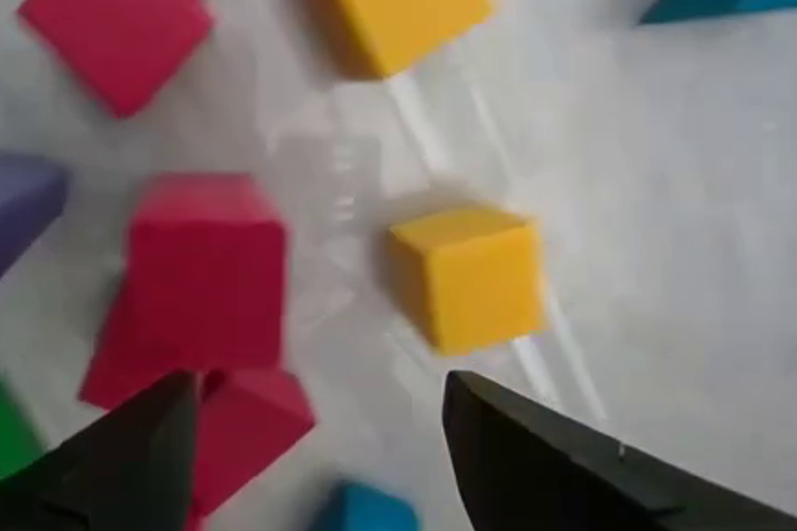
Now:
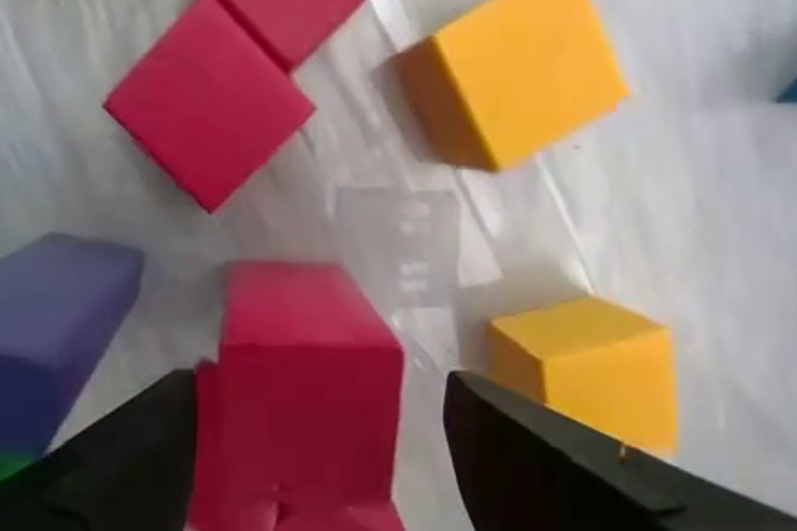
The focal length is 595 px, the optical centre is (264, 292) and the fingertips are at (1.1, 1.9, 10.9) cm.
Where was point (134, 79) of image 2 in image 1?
out of view
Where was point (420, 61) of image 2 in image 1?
out of view
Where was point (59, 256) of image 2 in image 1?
out of view
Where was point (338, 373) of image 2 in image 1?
[233, 249]
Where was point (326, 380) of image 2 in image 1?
[223, 255]
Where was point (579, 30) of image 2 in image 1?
out of view
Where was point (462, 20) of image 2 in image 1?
out of view
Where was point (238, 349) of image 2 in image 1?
[142, 230]
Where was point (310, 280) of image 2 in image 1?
[219, 183]
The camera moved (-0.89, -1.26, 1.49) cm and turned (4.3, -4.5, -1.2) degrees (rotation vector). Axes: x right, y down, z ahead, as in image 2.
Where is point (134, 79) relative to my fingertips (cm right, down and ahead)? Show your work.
Match in image 1: out of view, so can't triangulate
Depth by eye: about 11.2 cm
Right of the camera = (x - centre x) * depth / focal length = (134 - 264) * 11.2 / 595 = -2.4 cm
Down from the camera = (y - centre y) * depth / focal length = (79 - 292) * 11.2 / 595 = -4.0 cm
Offset = (right, down, depth) - fingertips = (-2.4, -4.0, 11.2) - (1.1, 1.9, 10.9) = (-3.5, -5.9, 0.3) cm
Would the fingertips close on that exact spot? no
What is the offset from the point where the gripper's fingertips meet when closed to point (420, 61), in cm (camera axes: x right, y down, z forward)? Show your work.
Match in image 1: out of view, so can't triangulate
Depth by eye: about 12.4 cm
Right of the camera = (x - centre x) * depth / focal length = (420 - 264) * 12.4 / 595 = 3.3 cm
Down from the camera = (y - centre y) * depth / focal length = (61 - 292) * 12.4 / 595 = -4.8 cm
Offset = (right, down, depth) - fingertips = (3.3, -4.8, 12.4) - (1.1, 1.9, 10.9) = (2.2, -6.7, 1.5) cm
Would the fingertips close on that exact spot? no
